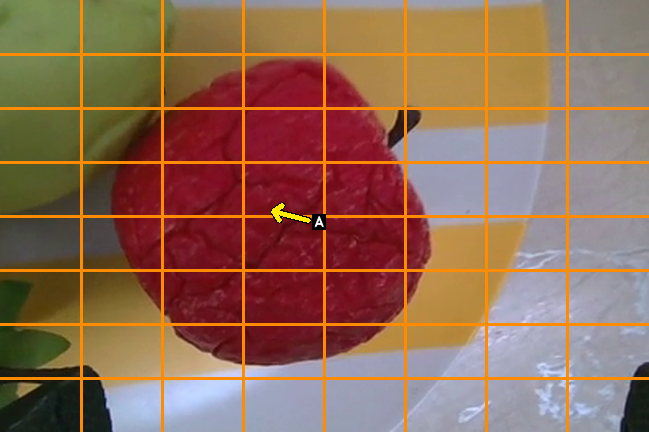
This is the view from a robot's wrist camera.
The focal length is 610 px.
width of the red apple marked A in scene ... 5 centimeters.
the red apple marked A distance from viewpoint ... 11 centimeters.
